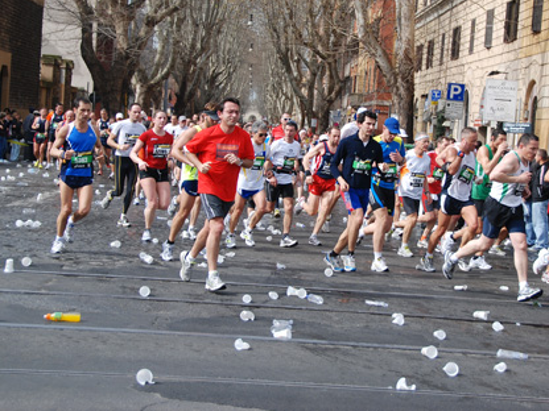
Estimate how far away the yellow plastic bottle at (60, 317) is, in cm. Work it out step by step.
Edges: (43, 316), (81, 318)
Real span ≈ 28.9 cm
Span in pixels = √((81 - 43)² + (318 - 316)²) = 38 px
Focal length ≈ 820 px
Distance = focal length × real span / span in pixels = 820 × 28.9 / 38 = 623.6 cm
